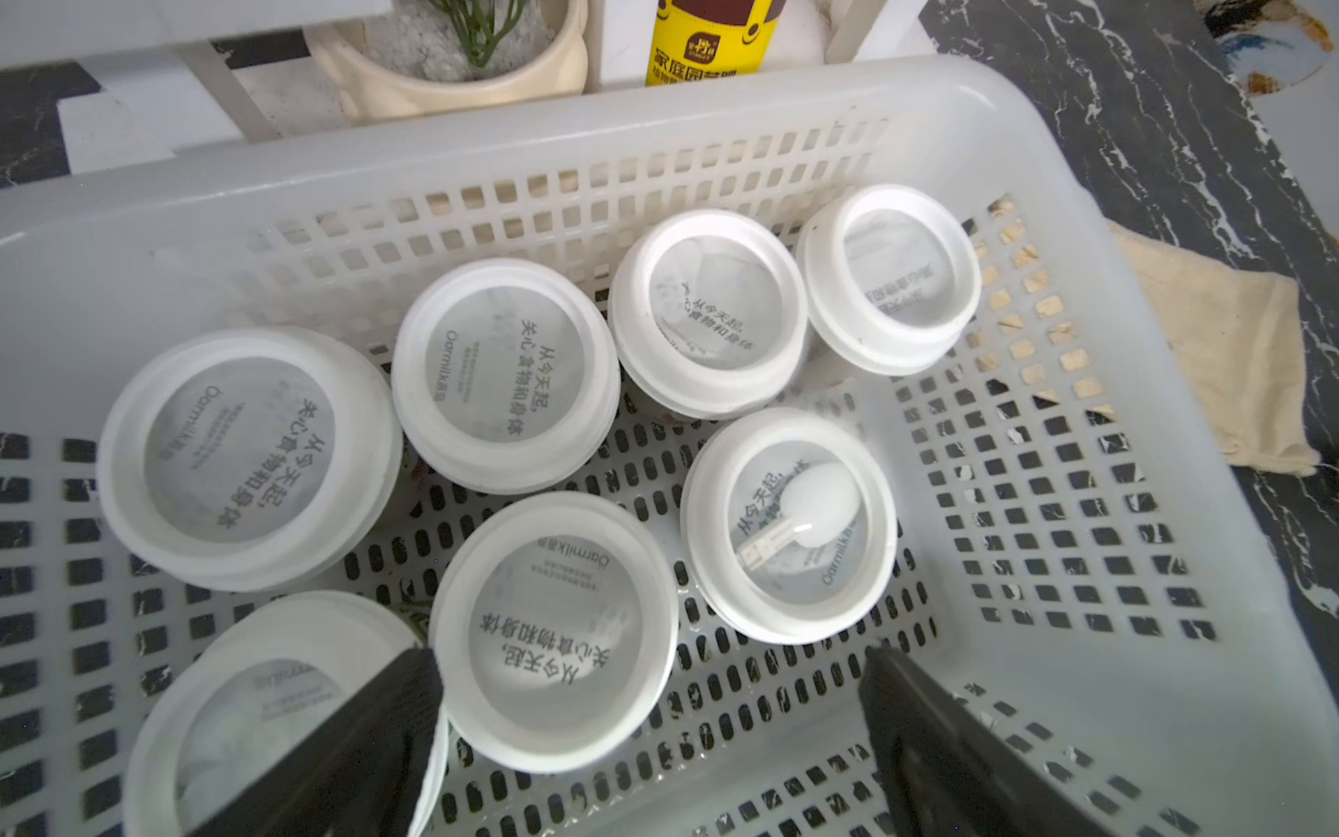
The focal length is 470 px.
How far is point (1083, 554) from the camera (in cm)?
18.5
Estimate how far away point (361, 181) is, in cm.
13.0
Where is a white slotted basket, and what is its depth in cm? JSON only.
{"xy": [1085, 600], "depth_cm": 18.8}
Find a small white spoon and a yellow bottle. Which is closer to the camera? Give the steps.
Small white spoon: pixel (820, 498), depth ~ 15.5 cm
Yellow bottle: pixel (713, 36), depth ~ 20.7 cm
Depths: 15.5 < 20.7
Closer to the camera: small white spoon
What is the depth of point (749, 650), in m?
0.209
